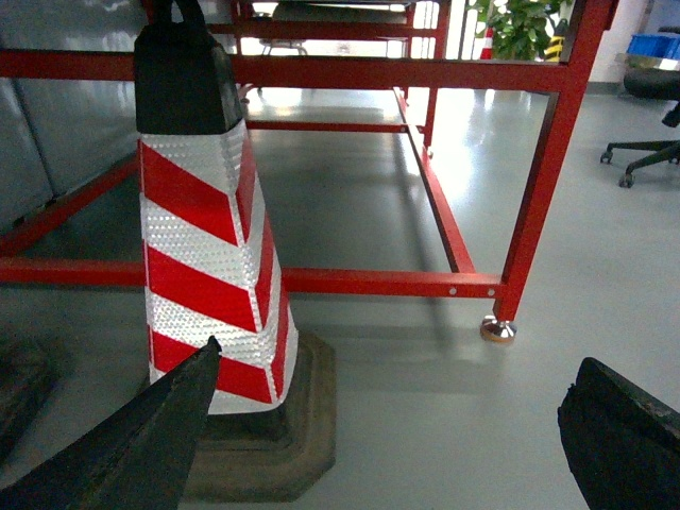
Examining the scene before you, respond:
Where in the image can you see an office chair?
[650, 83]

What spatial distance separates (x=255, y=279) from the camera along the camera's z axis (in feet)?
1.89

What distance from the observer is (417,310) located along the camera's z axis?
104.3cm

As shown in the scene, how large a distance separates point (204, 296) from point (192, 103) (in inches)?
9.61

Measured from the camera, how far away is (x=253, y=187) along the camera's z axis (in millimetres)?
582

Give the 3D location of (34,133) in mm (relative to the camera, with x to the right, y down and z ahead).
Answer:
(-921, -383, 1244)

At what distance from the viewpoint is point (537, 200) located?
0.78 m

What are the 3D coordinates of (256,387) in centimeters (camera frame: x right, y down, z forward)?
(-13.6, 18.6, 63.5)

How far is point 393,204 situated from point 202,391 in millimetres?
1531

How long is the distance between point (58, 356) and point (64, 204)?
0.53m

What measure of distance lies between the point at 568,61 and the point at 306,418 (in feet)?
2.31

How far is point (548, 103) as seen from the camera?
69.3cm

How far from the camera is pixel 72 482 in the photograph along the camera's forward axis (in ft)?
0.20

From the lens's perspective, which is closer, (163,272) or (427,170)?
(163,272)

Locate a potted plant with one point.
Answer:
(521, 26)

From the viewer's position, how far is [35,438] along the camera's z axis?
28.33 inches

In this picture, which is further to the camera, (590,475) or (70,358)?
(70,358)

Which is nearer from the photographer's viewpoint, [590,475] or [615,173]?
[590,475]

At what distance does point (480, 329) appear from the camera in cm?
98.2
